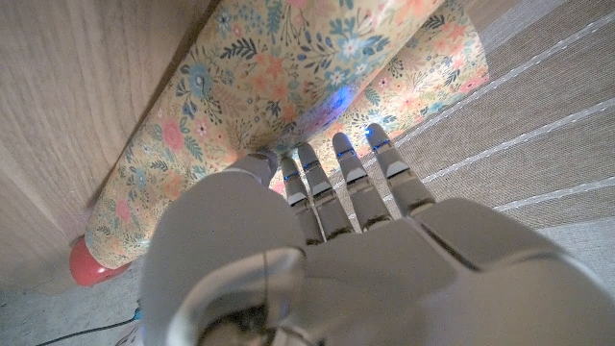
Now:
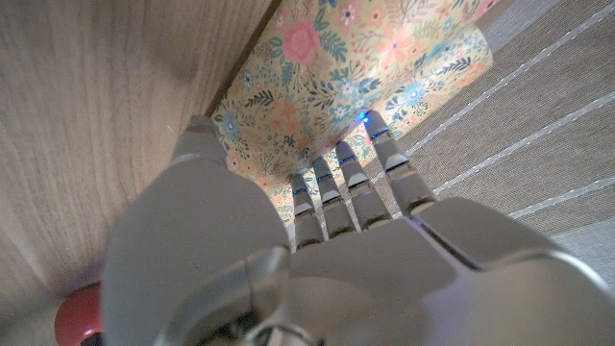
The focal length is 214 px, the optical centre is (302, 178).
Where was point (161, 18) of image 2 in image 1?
out of view
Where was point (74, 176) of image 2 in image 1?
[69, 113]
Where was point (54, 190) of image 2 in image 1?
[48, 127]
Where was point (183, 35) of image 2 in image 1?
out of view
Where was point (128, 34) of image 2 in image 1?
out of view
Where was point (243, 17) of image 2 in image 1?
out of view
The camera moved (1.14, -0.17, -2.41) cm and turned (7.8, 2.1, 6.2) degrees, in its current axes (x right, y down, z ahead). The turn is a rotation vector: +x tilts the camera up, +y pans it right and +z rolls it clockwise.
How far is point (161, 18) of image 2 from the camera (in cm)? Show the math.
In image 1: out of view, so can't triangulate
Depth: about 12.0 cm
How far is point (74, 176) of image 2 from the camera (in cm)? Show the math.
In image 1: (69, 113)
Lens distortion: small
Without the rotation = (69, 113) rotated by (-7.8, -2.1, -6.2) degrees = (53, 168)
Shift in x = 53 - 74 = -21 px
Pixels from centre = 53 - 302 = -249 px
Depth = (focal length * move right - pixels from centre * move ahead) / shift = (214 * 1.14 - (-249) * (-2.41)) / (-21) = (243.96 - 600.09) / (-21) = -356.13 / (-21) = 17.0 cm
